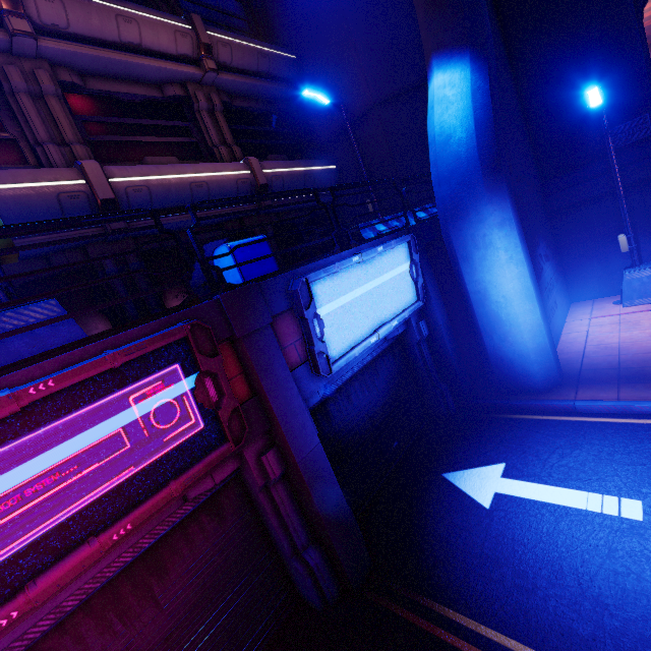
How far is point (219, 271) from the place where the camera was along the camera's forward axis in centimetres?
437

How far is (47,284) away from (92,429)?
24.1 feet

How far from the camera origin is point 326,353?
16.2 feet

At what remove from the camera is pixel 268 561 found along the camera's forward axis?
16.2 feet

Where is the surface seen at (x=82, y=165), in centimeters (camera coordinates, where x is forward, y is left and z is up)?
(772, 576, 380)

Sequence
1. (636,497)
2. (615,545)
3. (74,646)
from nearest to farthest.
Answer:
(74,646) → (615,545) → (636,497)

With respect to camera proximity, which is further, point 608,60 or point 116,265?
point 608,60

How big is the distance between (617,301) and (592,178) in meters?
4.04

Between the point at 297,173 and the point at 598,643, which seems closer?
the point at 598,643

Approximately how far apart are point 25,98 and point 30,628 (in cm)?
1069

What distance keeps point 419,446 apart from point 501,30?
1350cm

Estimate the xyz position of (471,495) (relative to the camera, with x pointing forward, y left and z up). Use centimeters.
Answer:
(582, -261, -305)

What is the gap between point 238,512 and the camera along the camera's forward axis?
4.73 m

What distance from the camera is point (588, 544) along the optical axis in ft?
14.3

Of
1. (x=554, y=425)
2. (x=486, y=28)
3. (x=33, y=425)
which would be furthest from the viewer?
(x=486, y=28)

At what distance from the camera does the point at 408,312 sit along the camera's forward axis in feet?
22.6

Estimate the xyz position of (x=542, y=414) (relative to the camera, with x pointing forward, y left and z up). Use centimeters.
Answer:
(715, -477, -195)

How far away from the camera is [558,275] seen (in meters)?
11.1

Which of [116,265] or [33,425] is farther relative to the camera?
[116,265]

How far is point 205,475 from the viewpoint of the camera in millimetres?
3854

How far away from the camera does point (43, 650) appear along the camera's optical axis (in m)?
3.19

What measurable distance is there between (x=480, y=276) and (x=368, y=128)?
8993mm

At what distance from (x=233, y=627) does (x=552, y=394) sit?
7.49 meters
